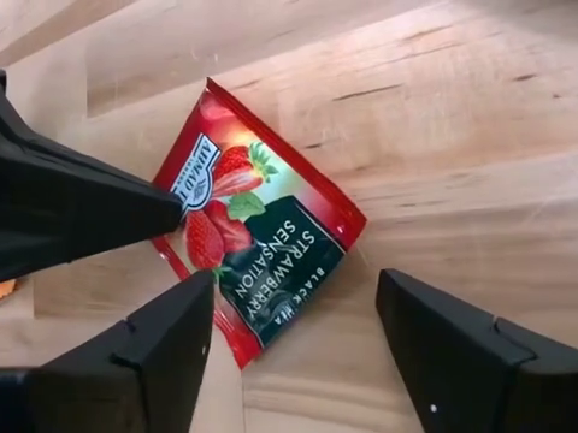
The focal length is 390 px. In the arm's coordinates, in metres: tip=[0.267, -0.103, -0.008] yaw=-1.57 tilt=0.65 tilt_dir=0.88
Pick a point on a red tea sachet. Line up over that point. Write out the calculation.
Red tea sachet: at (272, 227)
Going straight down, the gripper lands at: (315, 281)
Offset right in the picture ≈ -0.014 m
Offset up in the picture ≈ 0.016 m
Picture right, in the arm's axes = (cos(yaw), sin(yaw)) = (cos(-1.57), sin(-1.57)) = (0.001, -1.000)
Picture up, in the arm's axes = (-sin(yaw), cos(yaw)) = (1.000, 0.001)
Move = offset right × picture right + offset up × picture up = -0.014 × (0.001, -1.000) + 0.016 × (1.000, 0.001) = (0.016, 0.014) m
Target = tip + move = (0.267, -0.103) + (0.016, 0.014) = (0.283, -0.089) m
Distance to move = √(0.016² + 0.014²) = 0.021 m
Already lined up (within 0.02 m)? 0.021 ≥ 0.02, so no
